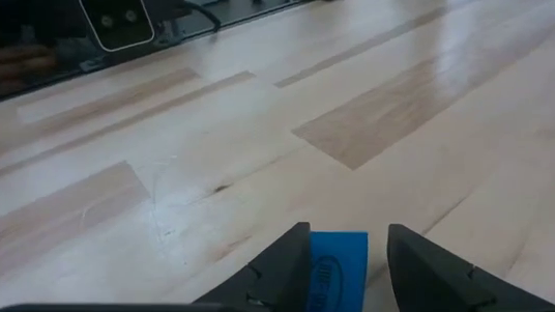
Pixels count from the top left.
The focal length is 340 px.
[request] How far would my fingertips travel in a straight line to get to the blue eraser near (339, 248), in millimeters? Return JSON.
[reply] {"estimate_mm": 6}
